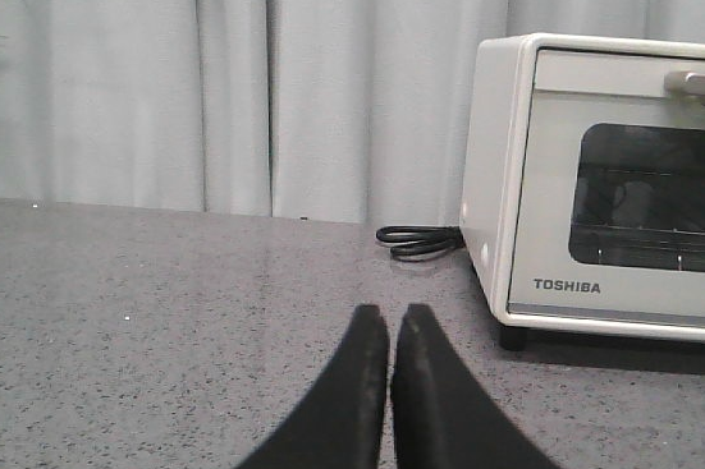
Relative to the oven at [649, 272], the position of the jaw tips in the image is lower.
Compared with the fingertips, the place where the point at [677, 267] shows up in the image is higher.
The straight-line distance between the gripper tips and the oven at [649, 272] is 315 millimeters.
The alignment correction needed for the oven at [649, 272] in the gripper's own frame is 160 millimeters right and 123 millimeters down.
